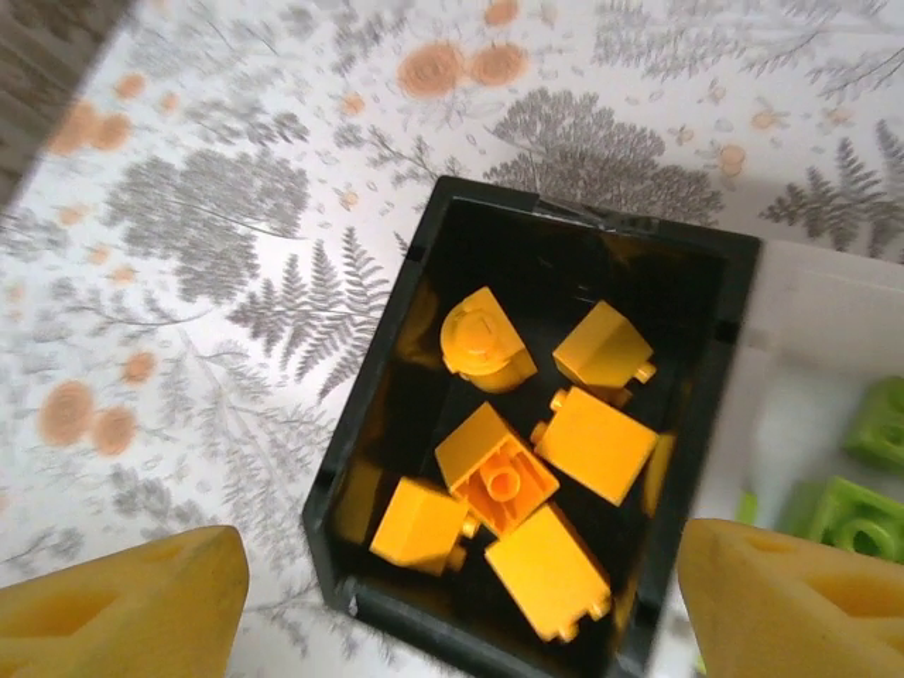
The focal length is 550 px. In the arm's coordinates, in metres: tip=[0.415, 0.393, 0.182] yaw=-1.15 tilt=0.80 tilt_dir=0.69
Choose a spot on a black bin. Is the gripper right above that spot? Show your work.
Black bin: at (593, 249)
Where the gripper would land: (547, 534)
Gap right in the picture ≈ 0.028 m
Gap up in the picture ≈ 0.101 m
Picture right, in the arm's axes = (cos(yaw), sin(yaw)) = (cos(-1.15), sin(-1.15)) = (0.408, -0.913)
Picture up, in the arm's axes = (-sin(yaw), cos(yaw)) = (0.913, 0.408)
Move = gap right × picture right + gap up × picture up = 0.028 × (0.408, -0.913) + 0.101 × (0.913, 0.408) = (0.104, 0.016) m
Goal = tip + move = (0.415, 0.393) + (0.104, 0.016) = (0.519, 0.409) m
Length of the move = √(0.104² + 0.016²) = 0.105 m
Lined up (within 0.02 m)? 0.105 ≥ 0.02, so no
